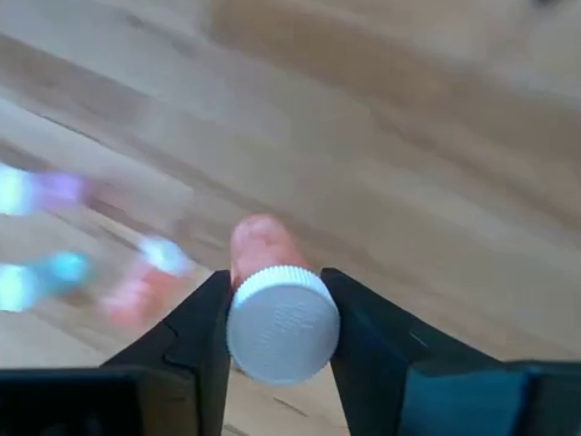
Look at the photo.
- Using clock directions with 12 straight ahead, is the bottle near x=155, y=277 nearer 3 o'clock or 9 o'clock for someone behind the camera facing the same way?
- 9 o'clock
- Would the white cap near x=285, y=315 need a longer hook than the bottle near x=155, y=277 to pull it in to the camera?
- no
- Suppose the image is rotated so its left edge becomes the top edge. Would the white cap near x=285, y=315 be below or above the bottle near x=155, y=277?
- below
